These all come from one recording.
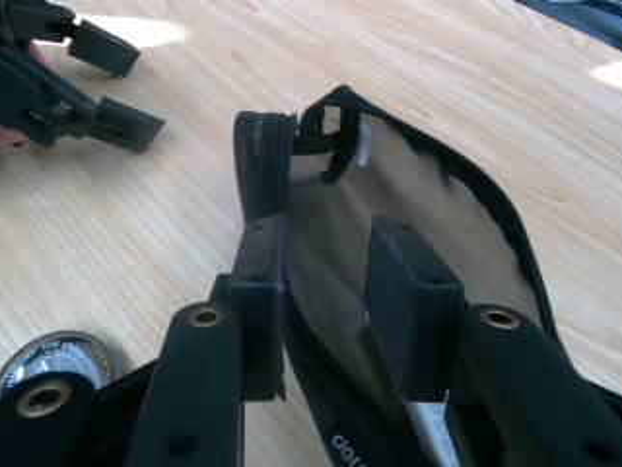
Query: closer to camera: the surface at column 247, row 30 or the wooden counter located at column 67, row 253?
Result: The wooden counter located at column 67, row 253
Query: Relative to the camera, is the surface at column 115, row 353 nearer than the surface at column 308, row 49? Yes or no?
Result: Yes
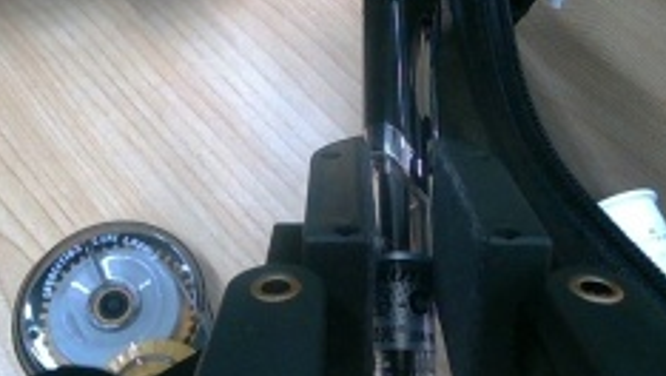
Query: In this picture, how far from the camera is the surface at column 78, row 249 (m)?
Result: ~0.165 m
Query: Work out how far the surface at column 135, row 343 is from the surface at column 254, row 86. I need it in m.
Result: ~0.101 m
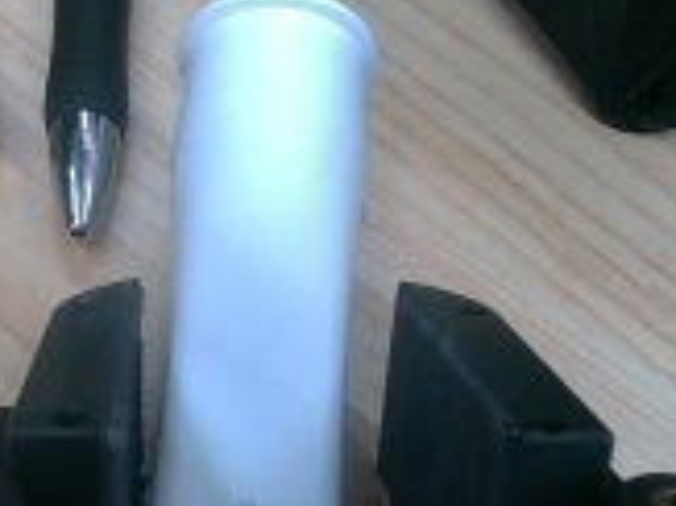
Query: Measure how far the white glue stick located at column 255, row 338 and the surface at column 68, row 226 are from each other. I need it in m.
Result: ~0.038 m
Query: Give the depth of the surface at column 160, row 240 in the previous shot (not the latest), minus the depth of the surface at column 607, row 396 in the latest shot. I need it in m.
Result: 0.045 m
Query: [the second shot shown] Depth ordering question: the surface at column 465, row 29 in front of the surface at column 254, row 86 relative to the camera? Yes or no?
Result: Yes
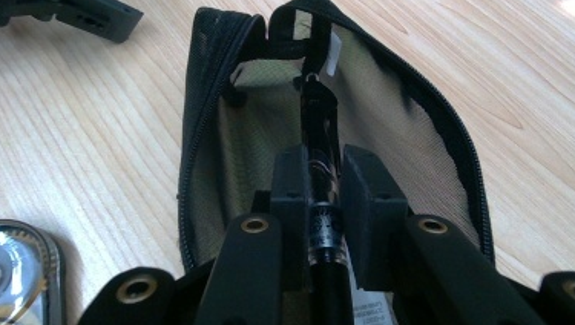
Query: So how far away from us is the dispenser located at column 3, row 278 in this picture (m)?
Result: ~0.134 m
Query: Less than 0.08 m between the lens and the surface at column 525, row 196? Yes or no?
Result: No
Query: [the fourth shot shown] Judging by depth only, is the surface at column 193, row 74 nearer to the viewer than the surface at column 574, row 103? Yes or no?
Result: Yes
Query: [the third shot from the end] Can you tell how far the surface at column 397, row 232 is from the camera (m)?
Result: ~0.104 m
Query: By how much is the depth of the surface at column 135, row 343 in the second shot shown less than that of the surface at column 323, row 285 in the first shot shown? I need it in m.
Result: 0.057 m
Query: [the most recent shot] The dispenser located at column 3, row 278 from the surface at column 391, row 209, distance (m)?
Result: ~0.153 m
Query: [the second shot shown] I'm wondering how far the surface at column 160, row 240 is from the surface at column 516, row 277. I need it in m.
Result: ~0.118 m
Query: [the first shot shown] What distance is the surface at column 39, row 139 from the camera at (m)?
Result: ~0.190 m
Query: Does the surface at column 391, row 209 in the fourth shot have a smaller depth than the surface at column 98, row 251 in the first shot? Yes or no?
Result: Yes
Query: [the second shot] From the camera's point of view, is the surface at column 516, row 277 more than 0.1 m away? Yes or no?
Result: No
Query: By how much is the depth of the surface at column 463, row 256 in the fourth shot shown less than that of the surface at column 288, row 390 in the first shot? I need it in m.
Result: 0.124 m
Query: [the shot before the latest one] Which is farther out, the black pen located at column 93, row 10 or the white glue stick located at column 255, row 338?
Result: The black pen
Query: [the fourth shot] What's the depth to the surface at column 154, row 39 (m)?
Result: ~0.213 m
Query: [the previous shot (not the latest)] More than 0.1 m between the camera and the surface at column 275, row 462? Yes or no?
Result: No
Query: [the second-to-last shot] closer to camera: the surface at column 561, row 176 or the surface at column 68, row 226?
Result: The surface at column 68, row 226
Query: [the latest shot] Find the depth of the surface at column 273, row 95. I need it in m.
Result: ~0.196 m
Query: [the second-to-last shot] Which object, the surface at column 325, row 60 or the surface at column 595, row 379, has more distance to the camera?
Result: The surface at column 595, row 379
